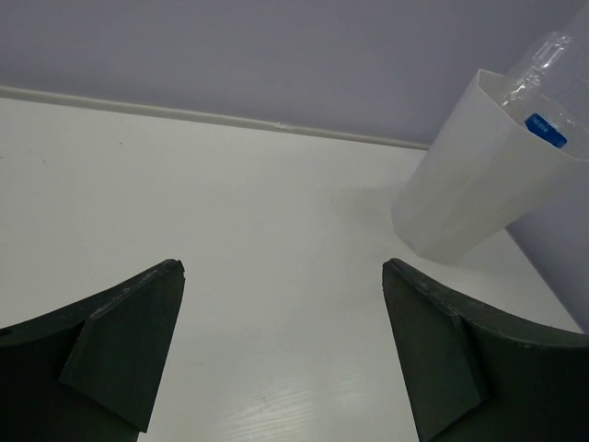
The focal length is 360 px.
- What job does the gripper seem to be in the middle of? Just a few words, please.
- Possibly approaching a white bin
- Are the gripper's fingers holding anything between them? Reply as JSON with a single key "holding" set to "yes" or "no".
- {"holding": "no"}
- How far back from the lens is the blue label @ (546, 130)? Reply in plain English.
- About 50.9 cm.
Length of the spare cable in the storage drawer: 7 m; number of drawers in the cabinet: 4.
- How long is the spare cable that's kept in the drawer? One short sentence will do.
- The spare cable is 7 m long.
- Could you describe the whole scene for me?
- Two dark gripper fingers reach in from the bottom corners over a mostly bare white surface. At the upper right stands a white bin with clear plastic and a small blue item showing at its top. A plain greyish-purple wall runs along the back.
